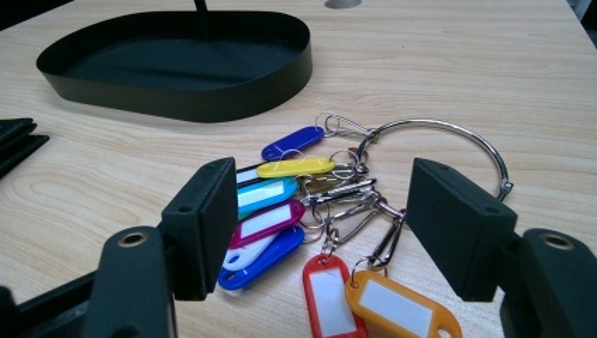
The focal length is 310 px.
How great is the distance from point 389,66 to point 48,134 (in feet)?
0.995

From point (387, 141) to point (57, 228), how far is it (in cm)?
21.4

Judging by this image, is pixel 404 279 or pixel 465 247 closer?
pixel 465 247

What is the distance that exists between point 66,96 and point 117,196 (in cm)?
16.7

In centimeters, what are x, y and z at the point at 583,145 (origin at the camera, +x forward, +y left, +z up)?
(18.4, -17.3, 1.4)

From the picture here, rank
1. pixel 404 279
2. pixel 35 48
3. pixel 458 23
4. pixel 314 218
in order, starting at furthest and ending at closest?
pixel 35 48 > pixel 458 23 > pixel 314 218 > pixel 404 279

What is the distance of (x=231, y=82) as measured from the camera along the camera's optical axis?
28.6 cm

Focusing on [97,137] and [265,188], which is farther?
[97,137]

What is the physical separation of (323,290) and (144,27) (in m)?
0.399

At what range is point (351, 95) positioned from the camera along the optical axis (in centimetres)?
25.0

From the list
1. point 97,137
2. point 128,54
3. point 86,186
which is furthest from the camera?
point 128,54

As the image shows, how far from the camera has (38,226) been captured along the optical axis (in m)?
0.187

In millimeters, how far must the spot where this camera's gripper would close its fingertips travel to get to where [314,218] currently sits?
57

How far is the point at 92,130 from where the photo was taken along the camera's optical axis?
0.844 feet

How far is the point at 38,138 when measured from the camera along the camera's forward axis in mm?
251

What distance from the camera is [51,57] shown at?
326mm

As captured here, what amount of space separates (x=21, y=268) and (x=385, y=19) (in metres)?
0.389

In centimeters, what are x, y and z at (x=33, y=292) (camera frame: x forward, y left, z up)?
(15.4, 13.4, -6.3)

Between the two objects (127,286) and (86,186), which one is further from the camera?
(86,186)

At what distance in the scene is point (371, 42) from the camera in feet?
1.028

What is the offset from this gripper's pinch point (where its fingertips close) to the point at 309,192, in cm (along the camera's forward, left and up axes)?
(6.0, 0.3, -0.7)

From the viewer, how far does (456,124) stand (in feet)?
0.690

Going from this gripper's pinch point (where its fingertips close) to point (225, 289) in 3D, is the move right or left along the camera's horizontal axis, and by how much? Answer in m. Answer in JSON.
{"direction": "left", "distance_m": 0.041}

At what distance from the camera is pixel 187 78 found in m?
0.304

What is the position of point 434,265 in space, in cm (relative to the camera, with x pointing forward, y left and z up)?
(14.2, -6.4, -4.5)

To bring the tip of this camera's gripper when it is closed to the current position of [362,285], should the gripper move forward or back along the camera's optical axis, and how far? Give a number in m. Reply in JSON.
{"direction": "forward", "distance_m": 0.019}
